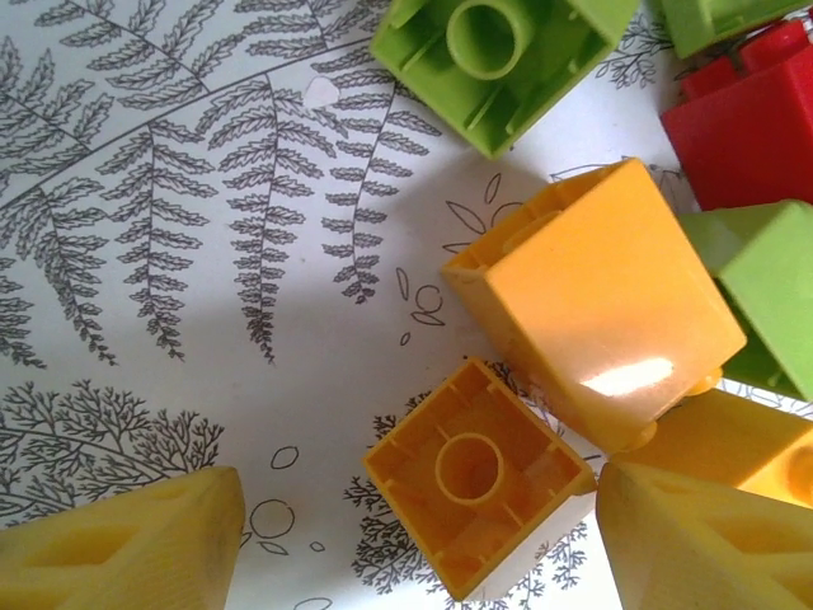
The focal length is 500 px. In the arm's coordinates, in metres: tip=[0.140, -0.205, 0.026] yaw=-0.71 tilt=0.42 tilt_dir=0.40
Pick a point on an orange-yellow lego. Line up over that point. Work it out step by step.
Orange-yellow lego: pixel (591, 291)
Spot straight below the gripper: (420, 486)
Gap right in the image ≈ 0.024 m
Gap up in the image ≈ 0.036 m
Image right, in the arm's axes = (cos(yaw), sin(yaw)) = (cos(-0.71), sin(-0.71)) = (0.758, -0.652)
Image up, in the arm's axes = (-sin(yaw), cos(yaw)) = (0.652, 0.758)
Move = gap right * image right + gap up * image up = 0.024 * (0.758, -0.652) + 0.036 * (0.652, 0.758) = (0.042, 0.012) m
New position = tip + move = (0.140, -0.205) + (0.042, 0.012) = (0.182, -0.193) m
Distance to move = sqrt(0.042^2 + 0.012^2) = 0.044 m
Lined up before the move (within 0.02 m)? 0.044 >= 0.02, so no
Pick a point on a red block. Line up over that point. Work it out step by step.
Red block: pixel (741, 132)
Spot straight below the gripper: (420, 486)
Gap right in the image ≈ 0.064 m
Gap up in the image ≈ 0.065 m
Image right, in the arm's axes = (cos(yaw), sin(yaw)) = (cos(-0.71), sin(-0.71)) = (0.758, -0.652)
Image up, in the arm's axes = (-sin(yaw), cos(yaw)) = (0.652, 0.758)
Move = gap right * image right + gap up * image up = 0.064 * (0.758, -0.652) + 0.065 * (0.652, 0.758) = (0.091, 0.008) m
New position = tip + move = (0.140, -0.205) + (0.091, 0.008) = (0.231, -0.197) m
Distance to move = sqrt(0.091^2 + 0.008^2) = 0.091 m
Lined up before the move (within 0.02 m)? 0.091 >= 0.02, so no
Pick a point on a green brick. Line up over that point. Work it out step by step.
Green brick: pixel (755, 248)
Spot straight below the gripper: (420, 486)
Gap right in the image ≈ 0.055 m
Gap up in the image ≈ 0.043 m
Image right, in the arm's axes = (cos(yaw), sin(yaw)) = (cos(-0.71), sin(-0.71)) = (0.758, -0.652)
Image up, in the arm's axes = (-sin(yaw), cos(yaw)) = (0.652, 0.758)
Move = gap right * image right + gap up * image up = 0.055 * (0.758, -0.652) + 0.043 * (0.652, 0.758) = (0.070, -0.003) m
New position = tip + move = (0.140, -0.205) + (0.070, -0.003) = (0.210, -0.208) m
Distance to move = sqrt(0.070^2 + (-0.003)^2) = 0.070 m
Lined up before the move (within 0.02 m)? 0.070 >= 0.02, so no
